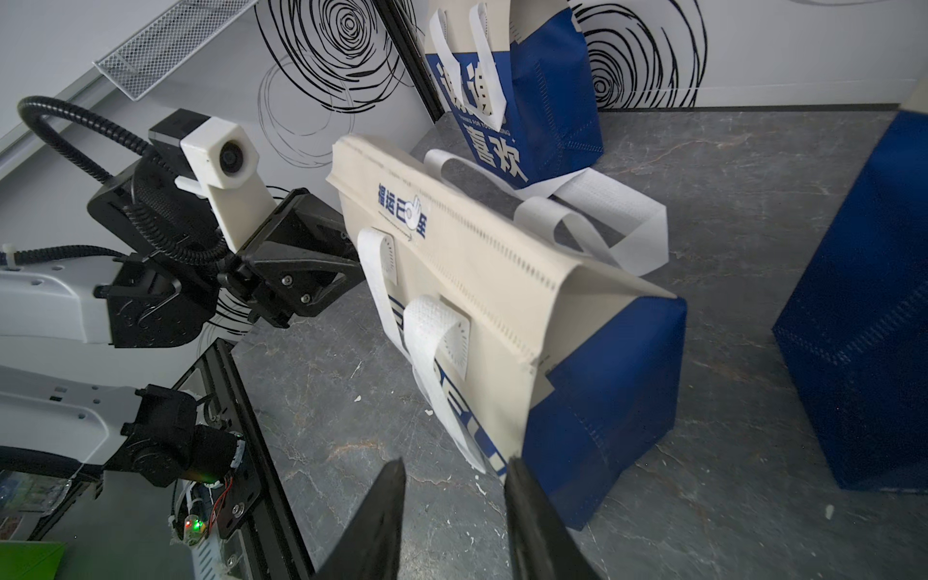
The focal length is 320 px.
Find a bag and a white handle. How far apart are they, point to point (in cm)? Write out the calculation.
Bag: pixel (507, 57), depth ≈ 34.3 cm
White handle: pixel (491, 119), depth ≈ 42.0 cm
Offset across the image ≈ 2.6 cm
Depth offset = 42.0 − 34.3 = 7.7 cm
Straight-line distance = √(offset across the image² + depth offset²) = √(2.6² + 7.7²) = 8.1 cm
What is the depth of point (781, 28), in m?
0.373
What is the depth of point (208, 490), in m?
0.448
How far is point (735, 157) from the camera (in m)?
0.381
